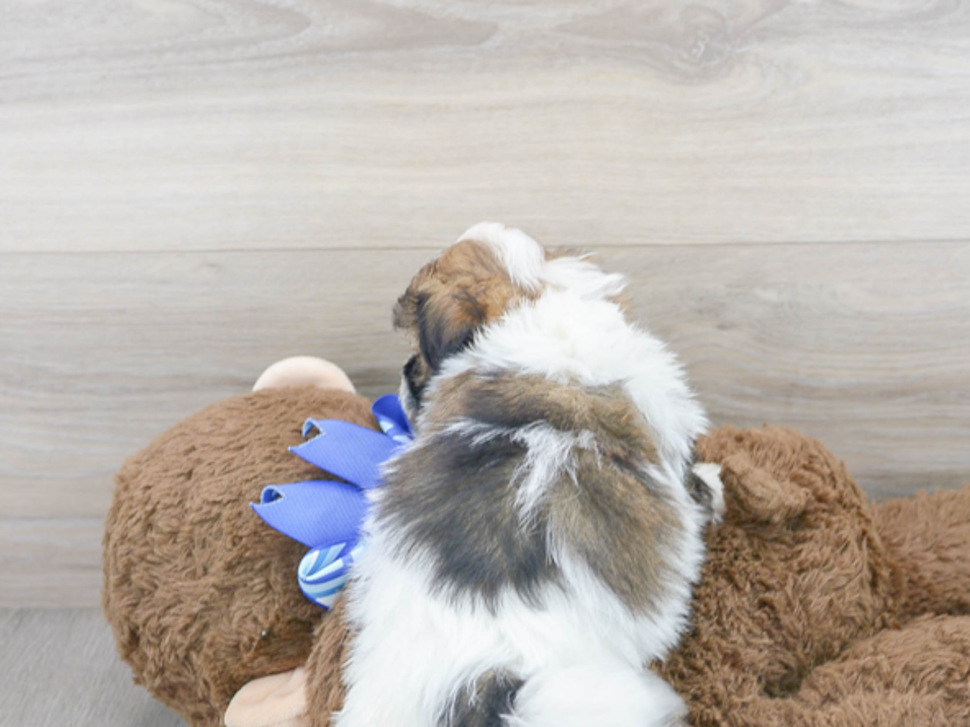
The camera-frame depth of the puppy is 0.591 m.
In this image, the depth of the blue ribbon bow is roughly 0.664 m.
